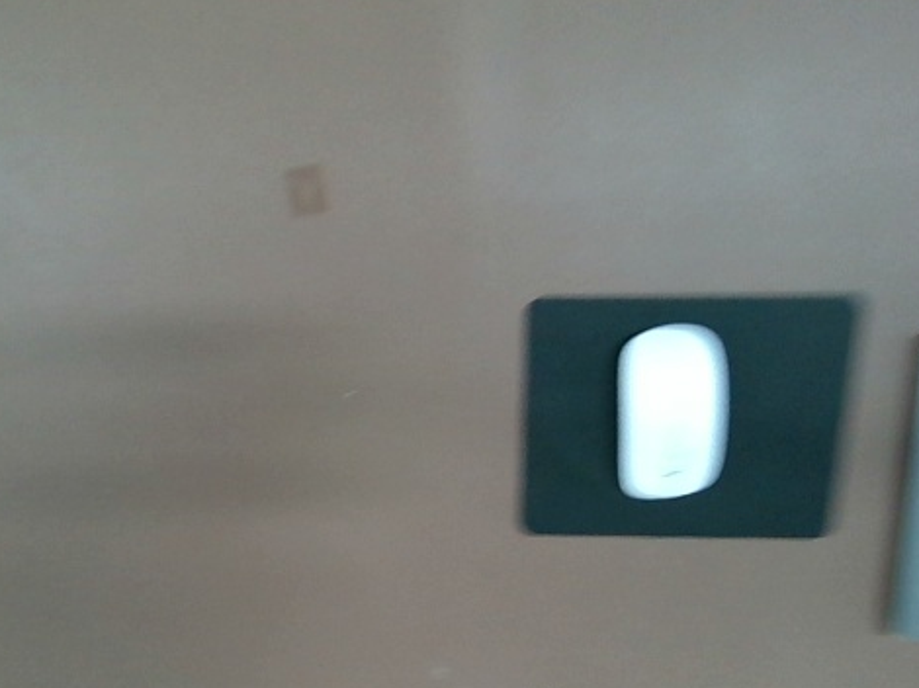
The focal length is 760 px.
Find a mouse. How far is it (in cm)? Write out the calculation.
Pixel: (671, 409)
Opposite edges: (672, 325), (672, 497)
Span in the image = 497 - 325 = 172 px
True span: about 11.4 cm
Depth = focal length * true span / span in the image = 760 * 11.4 / 172 = 50.4 cm
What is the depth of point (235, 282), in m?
0.49
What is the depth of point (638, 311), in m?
0.48
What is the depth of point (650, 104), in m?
0.44
